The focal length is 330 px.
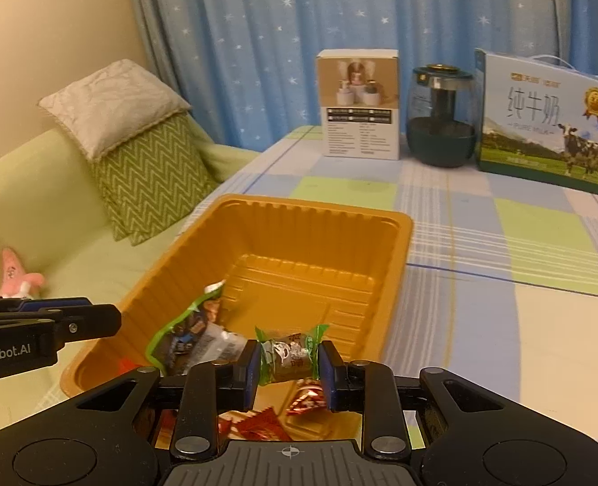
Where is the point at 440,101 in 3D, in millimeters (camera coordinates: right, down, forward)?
(229, -233, 477)

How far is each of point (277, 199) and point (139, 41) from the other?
1443 millimetres

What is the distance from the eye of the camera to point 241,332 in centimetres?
30.0

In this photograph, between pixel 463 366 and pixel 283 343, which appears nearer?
pixel 283 343

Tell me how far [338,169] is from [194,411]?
0.51 meters

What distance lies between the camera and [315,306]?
31.4 centimetres

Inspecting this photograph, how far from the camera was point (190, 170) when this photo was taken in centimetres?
113.6

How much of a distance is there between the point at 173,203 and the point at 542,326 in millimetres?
1105

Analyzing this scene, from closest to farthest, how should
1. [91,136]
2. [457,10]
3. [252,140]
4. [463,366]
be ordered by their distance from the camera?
[463,366], [457,10], [91,136], [252,140]

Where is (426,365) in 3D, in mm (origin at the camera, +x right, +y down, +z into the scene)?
(105, 98, 248)

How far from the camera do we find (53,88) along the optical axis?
0.97m

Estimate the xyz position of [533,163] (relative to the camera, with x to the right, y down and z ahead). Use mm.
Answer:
(391, -140, 448)

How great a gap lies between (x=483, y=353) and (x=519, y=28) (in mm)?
628

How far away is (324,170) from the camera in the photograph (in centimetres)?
54.1

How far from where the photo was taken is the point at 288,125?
1.12 metres

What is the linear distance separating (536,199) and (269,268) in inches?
16.11

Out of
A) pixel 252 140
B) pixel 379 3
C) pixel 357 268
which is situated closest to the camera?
pixel 357 268

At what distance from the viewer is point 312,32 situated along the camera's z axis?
0.84m

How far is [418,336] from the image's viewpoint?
272 millimetres

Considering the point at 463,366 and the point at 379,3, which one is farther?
the point at 379,3

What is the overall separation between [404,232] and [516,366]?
0.16 m

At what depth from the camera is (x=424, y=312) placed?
11.48 inches

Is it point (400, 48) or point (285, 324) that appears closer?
point (285, 324)
